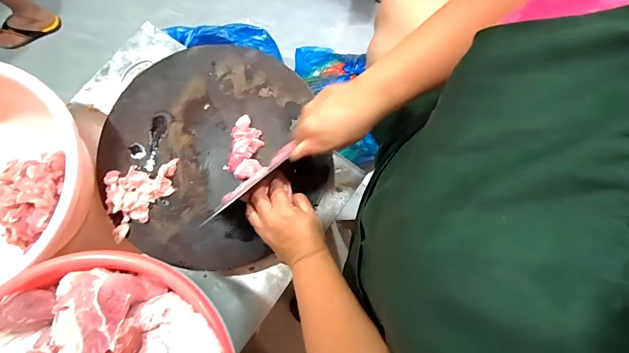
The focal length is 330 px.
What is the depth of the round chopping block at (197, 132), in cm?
50.2
